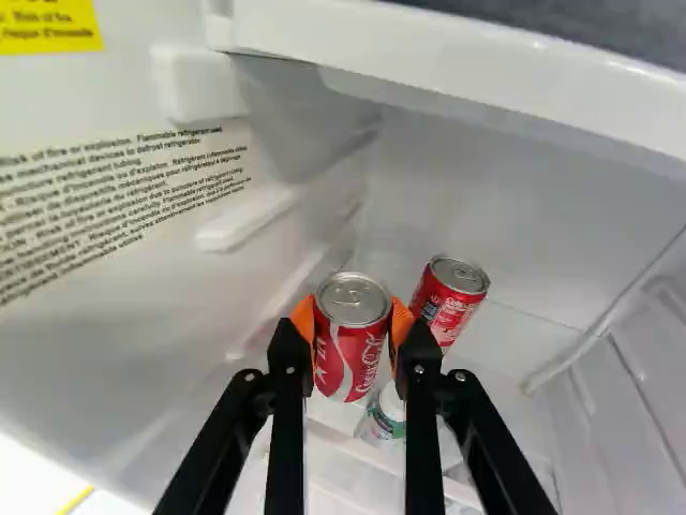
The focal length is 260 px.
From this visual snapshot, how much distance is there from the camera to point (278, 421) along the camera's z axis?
0.103 meters

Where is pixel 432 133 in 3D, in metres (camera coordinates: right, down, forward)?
(0.094, -0.160, 0.303)

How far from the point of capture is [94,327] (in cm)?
7.9

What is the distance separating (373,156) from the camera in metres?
0.332

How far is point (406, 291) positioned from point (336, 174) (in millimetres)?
257

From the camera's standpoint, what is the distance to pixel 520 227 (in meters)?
0.328

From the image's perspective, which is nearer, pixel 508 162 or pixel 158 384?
pixel 158 384

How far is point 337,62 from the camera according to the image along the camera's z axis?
0.075 metres

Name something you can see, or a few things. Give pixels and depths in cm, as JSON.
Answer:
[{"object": "red soda can", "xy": [348, 359], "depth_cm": 18.0}, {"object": "white-capped bottle", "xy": [385, 416], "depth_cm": 26.5}]

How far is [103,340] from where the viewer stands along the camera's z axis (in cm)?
8.3

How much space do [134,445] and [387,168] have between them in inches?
13.37

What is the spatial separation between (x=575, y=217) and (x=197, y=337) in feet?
1.303

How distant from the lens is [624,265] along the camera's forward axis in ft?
1.019

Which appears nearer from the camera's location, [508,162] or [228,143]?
[228,143]

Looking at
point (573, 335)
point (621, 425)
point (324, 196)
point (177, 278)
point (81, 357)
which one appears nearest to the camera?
point (81, 357)

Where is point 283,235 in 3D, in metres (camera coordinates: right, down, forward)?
(-0.048, -0.022, 0.175)

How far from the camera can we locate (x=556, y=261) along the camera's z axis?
13.20 inches

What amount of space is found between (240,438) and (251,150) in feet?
0.419
